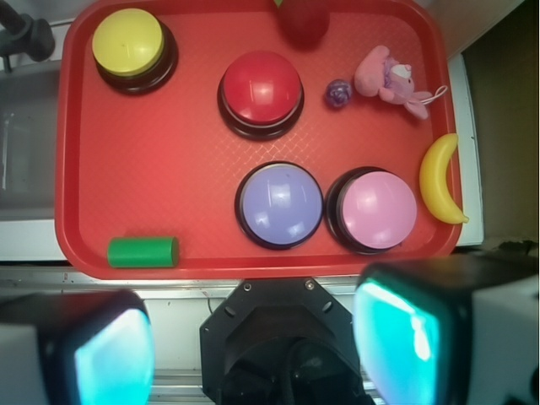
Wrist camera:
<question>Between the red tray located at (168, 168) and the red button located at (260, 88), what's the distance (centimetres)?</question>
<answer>About 12.1 centimetres.</answer>
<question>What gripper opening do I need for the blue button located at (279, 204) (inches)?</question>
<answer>About 3.1 inches.</answer>
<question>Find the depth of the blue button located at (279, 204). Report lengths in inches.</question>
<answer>About 9.7 inches.</answer>
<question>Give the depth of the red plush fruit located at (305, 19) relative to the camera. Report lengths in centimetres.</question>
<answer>About 25.8 centimetres.</answer>
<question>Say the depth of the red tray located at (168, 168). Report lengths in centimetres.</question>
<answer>About 28.6 centimetres.</answer>
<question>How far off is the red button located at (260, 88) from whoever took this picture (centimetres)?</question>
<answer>About 25.1 centimetres.</answer>
